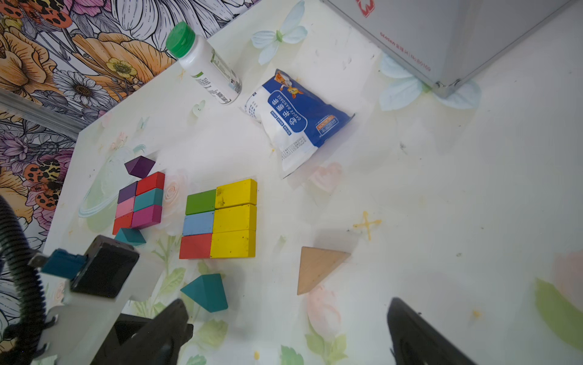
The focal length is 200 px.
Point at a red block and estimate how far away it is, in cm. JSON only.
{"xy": [195, 245], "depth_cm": 28.4}
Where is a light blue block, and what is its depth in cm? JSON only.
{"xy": [197, 222], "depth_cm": 29.3}
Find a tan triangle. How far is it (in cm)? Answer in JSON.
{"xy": [318, 261], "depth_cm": 18.6}
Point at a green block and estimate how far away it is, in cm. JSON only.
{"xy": [199, 202], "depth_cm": 30.3}
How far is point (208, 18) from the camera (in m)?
0.450
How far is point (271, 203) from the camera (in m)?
0.261
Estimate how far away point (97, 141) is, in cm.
59.6
